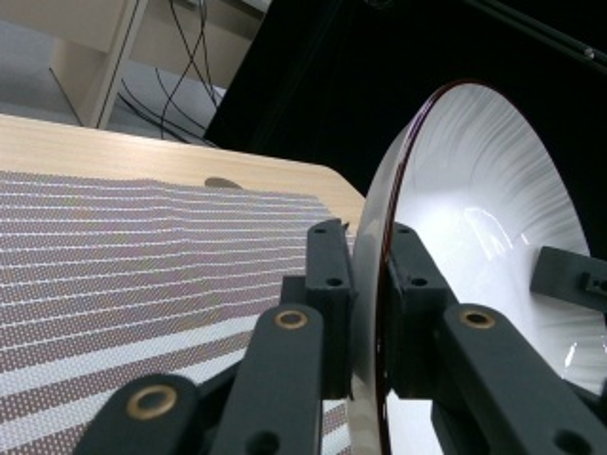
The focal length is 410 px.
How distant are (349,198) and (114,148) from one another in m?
0.306

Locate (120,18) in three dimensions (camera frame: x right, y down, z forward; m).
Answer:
(-0.610, -0.701, 1.403)

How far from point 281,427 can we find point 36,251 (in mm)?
247

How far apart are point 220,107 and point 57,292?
144.1cm

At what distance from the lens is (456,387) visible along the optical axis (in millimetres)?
65

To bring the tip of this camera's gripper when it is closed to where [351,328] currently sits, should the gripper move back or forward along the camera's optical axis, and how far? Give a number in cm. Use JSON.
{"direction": "back", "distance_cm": 3.2}

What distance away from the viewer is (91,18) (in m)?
1.367

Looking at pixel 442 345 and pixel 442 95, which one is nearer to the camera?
pixel 442 345

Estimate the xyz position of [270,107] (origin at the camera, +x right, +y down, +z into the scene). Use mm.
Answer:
(-117, -434, 1491)

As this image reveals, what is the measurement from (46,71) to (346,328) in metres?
2.256

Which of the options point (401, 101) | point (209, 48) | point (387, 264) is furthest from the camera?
point (209, 48)

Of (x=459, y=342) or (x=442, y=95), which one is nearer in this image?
(x=459, y=342)

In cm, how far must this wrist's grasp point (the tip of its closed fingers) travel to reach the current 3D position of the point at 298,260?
26.5

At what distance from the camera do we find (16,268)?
228mm

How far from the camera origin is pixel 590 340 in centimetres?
19.1

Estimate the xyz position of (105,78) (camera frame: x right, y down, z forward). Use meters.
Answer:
(-0.721, -0.544, 1.536)

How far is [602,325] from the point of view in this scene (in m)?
0.192

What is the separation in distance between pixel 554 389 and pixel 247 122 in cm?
157.9

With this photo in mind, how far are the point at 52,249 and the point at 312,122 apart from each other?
1.301 metres

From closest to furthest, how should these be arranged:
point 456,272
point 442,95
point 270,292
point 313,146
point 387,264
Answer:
point 387,264 → point 442,95 → point 456,272 → point 270,292 → point 313,146

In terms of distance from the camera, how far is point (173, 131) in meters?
1.931

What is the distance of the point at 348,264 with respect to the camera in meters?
0.089

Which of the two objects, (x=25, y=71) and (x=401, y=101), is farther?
(x=25, y=71)

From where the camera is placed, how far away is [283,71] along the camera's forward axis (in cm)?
142.7

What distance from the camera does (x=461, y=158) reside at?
0.560 feet

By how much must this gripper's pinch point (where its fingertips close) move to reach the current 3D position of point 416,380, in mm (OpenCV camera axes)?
(5, 21, -36)

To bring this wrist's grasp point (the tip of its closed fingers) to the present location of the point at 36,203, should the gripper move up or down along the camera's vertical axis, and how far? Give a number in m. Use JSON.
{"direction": "up", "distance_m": 0.023}
